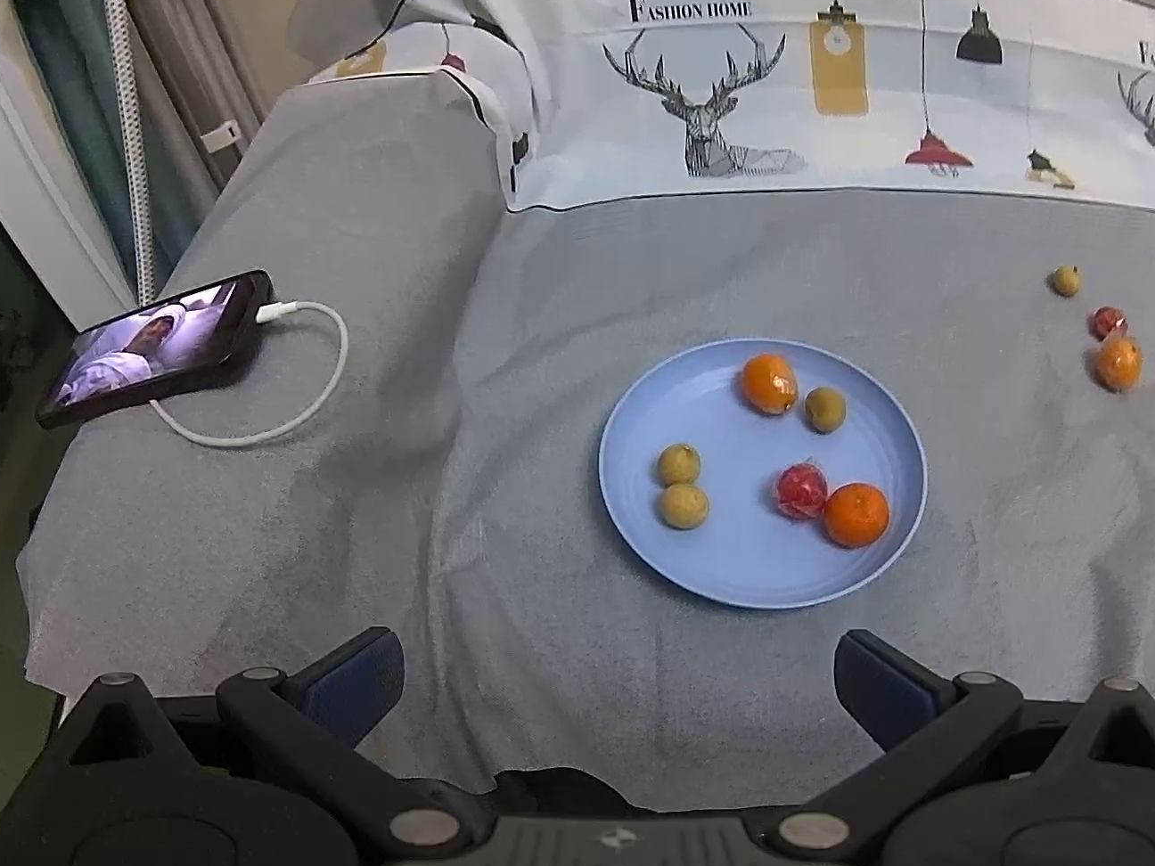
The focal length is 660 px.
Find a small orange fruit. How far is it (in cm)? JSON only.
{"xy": [857, 512], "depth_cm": 35.8}
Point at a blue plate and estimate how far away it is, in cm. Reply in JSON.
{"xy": [749, 557], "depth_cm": 37.6}
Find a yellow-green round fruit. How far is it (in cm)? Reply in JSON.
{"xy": [684, 504], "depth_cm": 37.9}
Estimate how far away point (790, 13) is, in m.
0.56
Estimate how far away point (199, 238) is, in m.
0.38
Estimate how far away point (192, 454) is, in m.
0.26
